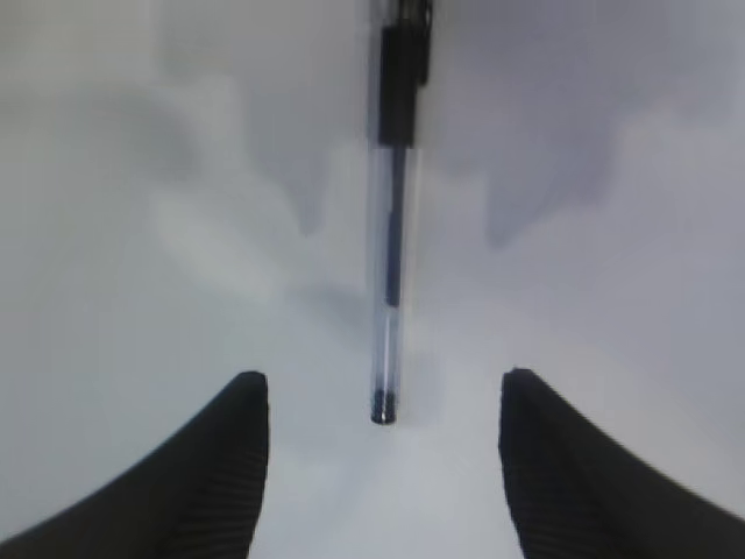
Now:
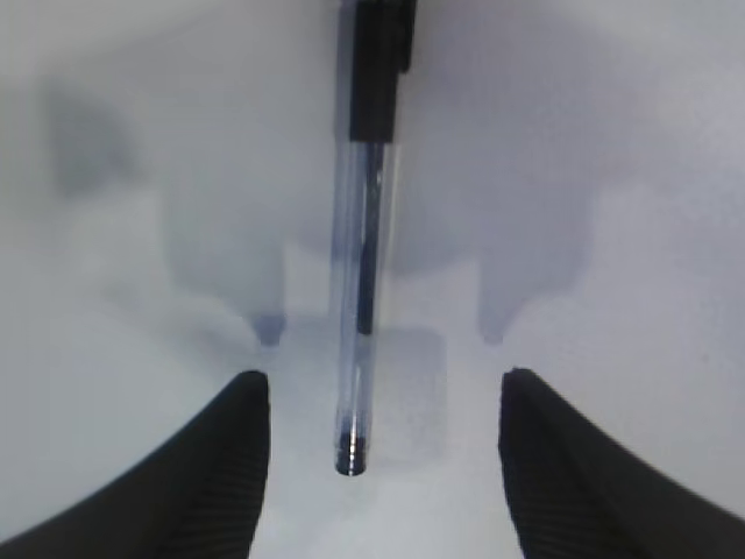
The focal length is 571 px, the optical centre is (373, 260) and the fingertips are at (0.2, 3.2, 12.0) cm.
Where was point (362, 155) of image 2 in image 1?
[388, 157]
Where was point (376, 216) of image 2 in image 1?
[400, 204]
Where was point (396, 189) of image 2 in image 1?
[419, 186]
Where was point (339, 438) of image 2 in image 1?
[373, 394]
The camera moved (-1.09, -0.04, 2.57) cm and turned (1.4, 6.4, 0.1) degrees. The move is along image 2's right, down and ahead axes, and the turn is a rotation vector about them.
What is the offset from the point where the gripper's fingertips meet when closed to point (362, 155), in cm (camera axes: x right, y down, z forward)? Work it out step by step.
Same point in image 1: (388, 157)
Lens distortion: small
Without the rotation = (388, 157) rotated by (-1.4, -6.4, -0.1) degrees = (324, 171)
Disparity in x = 324 - 362 = -38 px
Pixels from centre = 324 - 373 = -49 px
Depth = (focal length · move right - pixels from centre · move ahead) / disparity = (571 · (-1.09) - (-49) · 2.57) / (-38) = (-622.39 - (-125.93)) / (-38) = -496.46 / (-38) = 13.1 cm
Right of the camera = (x - centre x) · depth / focal length = (362 - 373) · 13.1 / 571 = -0.3 cm
Down from the camera = (y - centre y) · depth / focal length = (155 - 260) · 13.1 / 571 = -2.4 cm
Offset = (right, down, depth) - fingertips = (-0.3, -2.4, 13.1) - (0.2, 3.2, 12.0) = (-0.5, -5.6, 1.1) cm
Between the fingers? no
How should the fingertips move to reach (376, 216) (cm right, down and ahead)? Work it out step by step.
Same point in image 1: (400, 204)
Lens distortion: small
Without the rotation = (400, 204) rotated by (-1.4, -6.4, -0.1) degrees = (336, 218)
Disparity in x = 336 - 376 = -40 px
Pixels from centre = 336 - 373 = -37 px
Depth = (focal length · move right - pixels from centre · move ahead) / disparity = (571 · (-1.09) - (-37) · 2.57) / (-40) = (-622.39 - (-95.09)) / (-40) = -527.3 / (-40) = 13.2 cm
Right of the camera = (x - centre x) · depth / focal length = (376 - 373) · 13.2 / 571 = 0.1 cm
Down from the camera = (y - centre y) · depth / focal length = (216 - 260) · 13.2 / 571 = -1.0 cm
Offset = (right, down, depth) - fingertips = (0.1, -1.0, 13.2) - (0.2, 3.2, 12.0) = (-0.1, -4.2, 1.2) cm
Between the fingers? no
